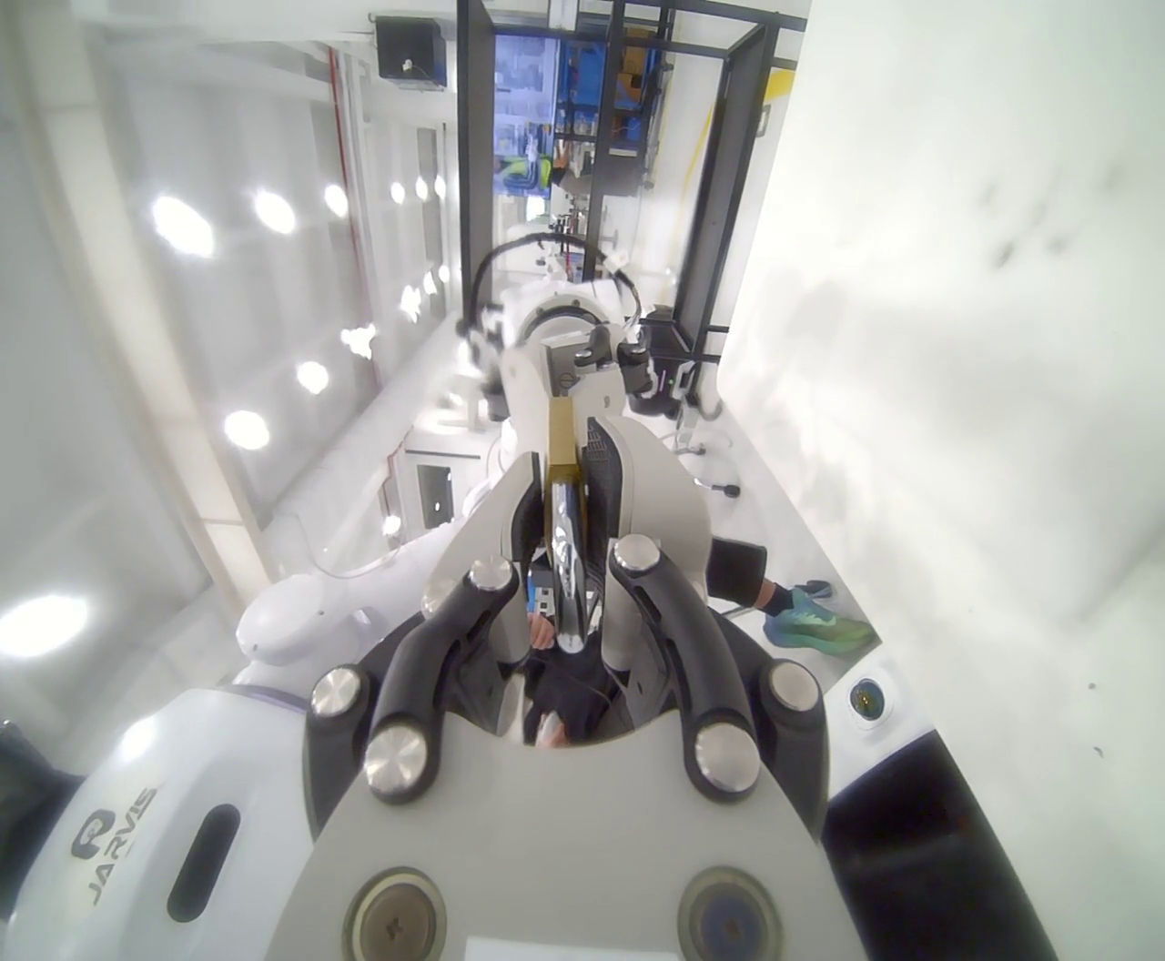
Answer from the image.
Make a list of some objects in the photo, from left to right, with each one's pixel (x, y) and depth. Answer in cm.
1. black speaker: [411, 52], 303.4 cm
2. black metal frame: [746, 66], 101.8 cm
3. green sneaker: [808, 623], 107.2 cm

